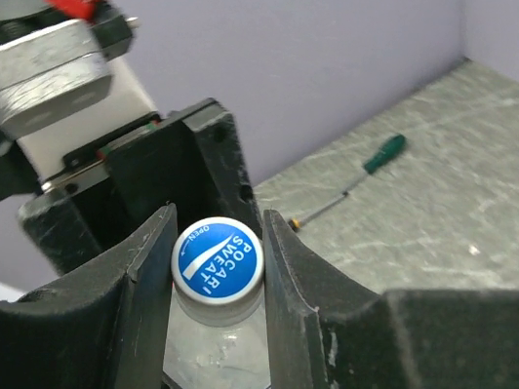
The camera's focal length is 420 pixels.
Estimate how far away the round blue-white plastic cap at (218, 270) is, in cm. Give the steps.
Actual size ≈ 3.3 cm
Edge pixels: (218, 216), (218, 326)
Apparent size = 326 - 216 = 110 px
Distance from the camera = focal length × actual size / apparent size = 420 × 3.3 / 110 = 12.6 cm
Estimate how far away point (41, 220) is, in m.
0.167
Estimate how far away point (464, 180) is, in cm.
62.8
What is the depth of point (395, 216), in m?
0.635
